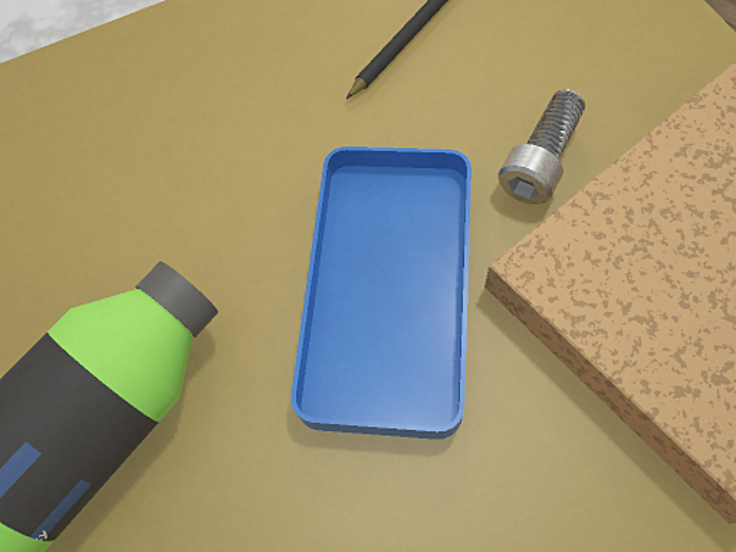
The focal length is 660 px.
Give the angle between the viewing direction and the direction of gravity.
Approx. 25 degrees
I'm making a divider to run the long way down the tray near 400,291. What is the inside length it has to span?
Approx. 120 mm
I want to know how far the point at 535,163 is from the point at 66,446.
Approx. 204 mm
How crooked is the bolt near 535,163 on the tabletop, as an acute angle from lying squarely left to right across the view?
Approx. 61 degrees
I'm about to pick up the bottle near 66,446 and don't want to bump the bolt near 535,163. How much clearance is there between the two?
Approx. 131 mm
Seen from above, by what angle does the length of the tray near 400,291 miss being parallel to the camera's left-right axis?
Approx. 85 degrees
